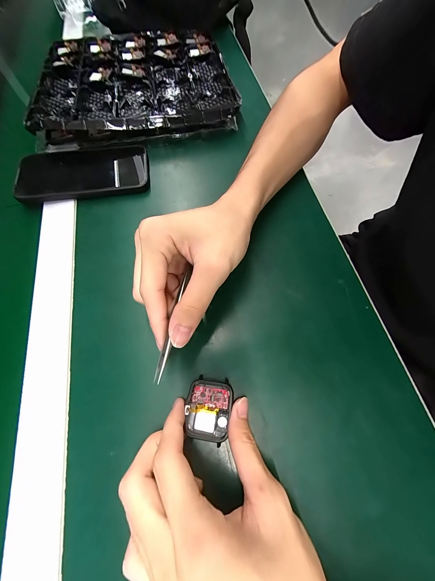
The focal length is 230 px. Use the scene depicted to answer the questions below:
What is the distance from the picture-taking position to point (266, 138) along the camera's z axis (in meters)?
0.25

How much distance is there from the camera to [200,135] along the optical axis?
324 millimetres

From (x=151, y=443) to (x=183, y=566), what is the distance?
0.225 feet

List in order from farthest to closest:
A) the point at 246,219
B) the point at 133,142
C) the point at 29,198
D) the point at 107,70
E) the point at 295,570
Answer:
the point at 107,70 → the point at 133,142 → the point at 29,198 → the point at 246,219 → the point at 295,570

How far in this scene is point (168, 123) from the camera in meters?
0.30

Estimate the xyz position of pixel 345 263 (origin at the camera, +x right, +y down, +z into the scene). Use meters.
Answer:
(0.137, -0.029, 0.244)

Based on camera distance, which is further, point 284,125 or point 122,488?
point 284,125

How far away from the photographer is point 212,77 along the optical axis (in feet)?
1.16

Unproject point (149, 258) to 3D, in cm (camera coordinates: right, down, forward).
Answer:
(-5.1, -2.4, 17.0)

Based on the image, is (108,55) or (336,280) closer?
(336,280)

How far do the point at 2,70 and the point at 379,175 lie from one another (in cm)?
187.4

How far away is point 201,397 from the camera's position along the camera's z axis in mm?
193

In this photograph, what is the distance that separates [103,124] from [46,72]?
194 mm

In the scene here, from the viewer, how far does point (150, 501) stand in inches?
5.49

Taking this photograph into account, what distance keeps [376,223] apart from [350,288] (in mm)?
258

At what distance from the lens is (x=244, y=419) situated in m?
0.18

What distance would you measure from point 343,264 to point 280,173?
120 millimetres

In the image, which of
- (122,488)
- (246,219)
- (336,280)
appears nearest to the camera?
(122,488)

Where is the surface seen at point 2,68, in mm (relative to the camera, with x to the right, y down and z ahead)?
(-923, -950, 980)

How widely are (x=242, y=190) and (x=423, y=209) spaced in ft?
0.77

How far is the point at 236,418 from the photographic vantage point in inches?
7.01

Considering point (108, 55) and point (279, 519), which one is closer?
point (279, 519)

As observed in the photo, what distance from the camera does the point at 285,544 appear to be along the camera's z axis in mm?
127
